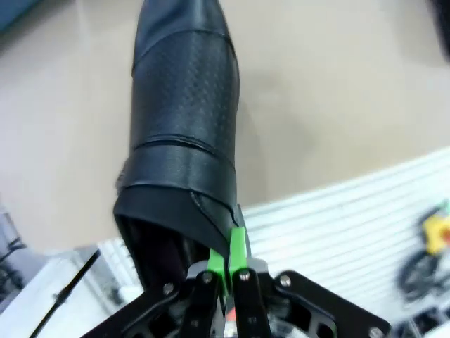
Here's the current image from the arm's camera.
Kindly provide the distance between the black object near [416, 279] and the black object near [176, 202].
27.1 in
